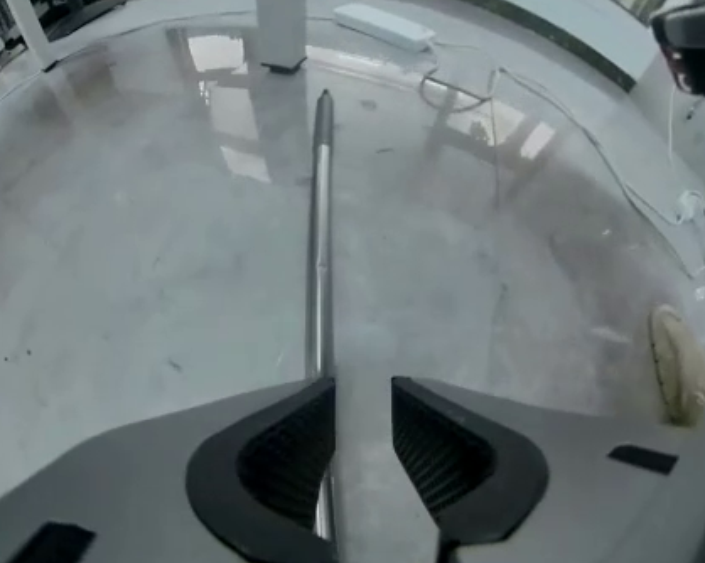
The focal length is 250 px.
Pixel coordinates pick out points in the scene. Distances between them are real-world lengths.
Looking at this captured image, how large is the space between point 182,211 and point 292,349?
0.15 m

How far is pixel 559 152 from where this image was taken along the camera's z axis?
30.7cm

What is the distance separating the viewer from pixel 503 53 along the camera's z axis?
46.3cm

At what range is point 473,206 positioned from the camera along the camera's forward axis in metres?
0.24

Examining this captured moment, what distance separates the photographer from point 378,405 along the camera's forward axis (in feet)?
0.55

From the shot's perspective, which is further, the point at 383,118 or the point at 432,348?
the point at 383,118

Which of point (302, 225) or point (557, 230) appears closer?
point (302, 225)

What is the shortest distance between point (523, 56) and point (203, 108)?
2.789 ft

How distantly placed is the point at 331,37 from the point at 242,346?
53.3 cm

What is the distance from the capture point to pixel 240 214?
0.659 feet

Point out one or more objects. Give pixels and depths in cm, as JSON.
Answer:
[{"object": "handle", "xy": [314, 252], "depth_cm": 19.6}]

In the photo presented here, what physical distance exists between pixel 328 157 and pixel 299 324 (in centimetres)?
16.3

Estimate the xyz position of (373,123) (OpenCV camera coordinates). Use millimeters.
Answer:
(24, -184, 265)

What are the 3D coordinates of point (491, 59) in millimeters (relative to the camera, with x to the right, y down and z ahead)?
(324, -511, 421)

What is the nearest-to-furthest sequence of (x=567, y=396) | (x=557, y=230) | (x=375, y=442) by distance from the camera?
(x=375, y=442) < (x=567, y=396) < (x=557, y=230)

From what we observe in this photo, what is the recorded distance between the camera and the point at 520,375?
0.18 m

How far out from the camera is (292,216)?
206 mm

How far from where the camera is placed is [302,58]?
287 mm
